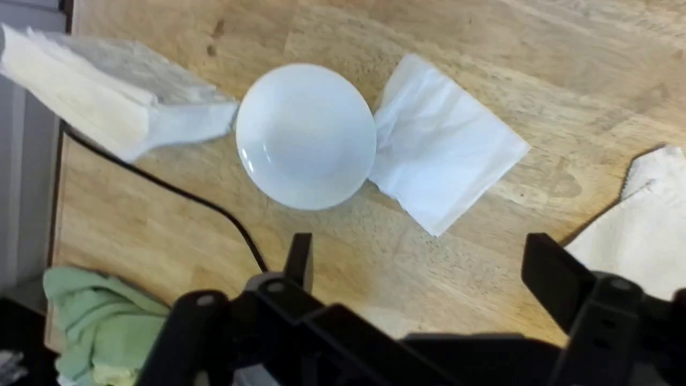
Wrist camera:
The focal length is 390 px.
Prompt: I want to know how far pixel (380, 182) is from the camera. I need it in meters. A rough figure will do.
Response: I'd say 0.48 m.

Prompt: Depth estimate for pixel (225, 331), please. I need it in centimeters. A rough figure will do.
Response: About 11 cm.

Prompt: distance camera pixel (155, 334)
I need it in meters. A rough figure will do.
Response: That's 0.58 m.

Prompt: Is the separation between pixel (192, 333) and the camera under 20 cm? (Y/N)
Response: Y

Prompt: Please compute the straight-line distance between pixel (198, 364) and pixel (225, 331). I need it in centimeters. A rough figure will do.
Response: Somewhere around 2 cm.

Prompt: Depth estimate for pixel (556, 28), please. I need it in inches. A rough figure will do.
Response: I'd estimate 15 in.

